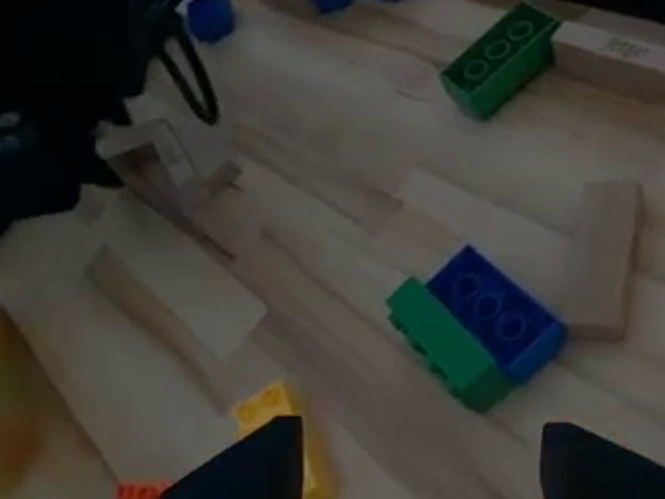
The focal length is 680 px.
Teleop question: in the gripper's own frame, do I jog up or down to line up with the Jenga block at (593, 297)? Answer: You'd move down.
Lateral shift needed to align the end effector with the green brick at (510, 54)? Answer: Best guess: 6.8 centimetres to the right.
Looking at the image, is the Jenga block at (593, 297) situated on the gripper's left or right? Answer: Easy: right.
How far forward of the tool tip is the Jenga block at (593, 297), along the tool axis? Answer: Still 18.8 centimetres.
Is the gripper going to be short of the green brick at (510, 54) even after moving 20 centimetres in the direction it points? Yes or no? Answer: yes
